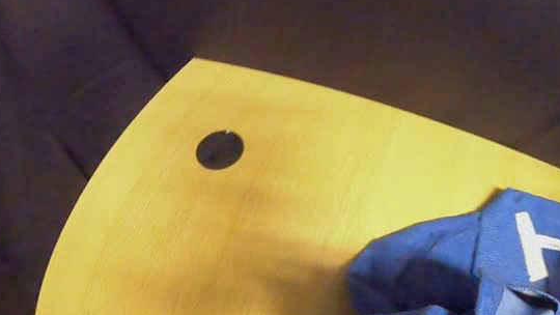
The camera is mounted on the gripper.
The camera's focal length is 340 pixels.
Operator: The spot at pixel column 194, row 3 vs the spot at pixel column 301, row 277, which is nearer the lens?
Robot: the spot at pixel column 301, row 277
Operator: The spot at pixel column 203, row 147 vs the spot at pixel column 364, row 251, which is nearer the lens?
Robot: the spot at pixel column 364, row 251
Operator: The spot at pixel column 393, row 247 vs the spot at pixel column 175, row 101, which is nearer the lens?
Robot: the spot at pixel column 393, row 247
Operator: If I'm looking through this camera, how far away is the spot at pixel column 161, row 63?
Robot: 499 mm
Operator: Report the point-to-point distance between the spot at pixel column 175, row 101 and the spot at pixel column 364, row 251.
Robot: 329 mm
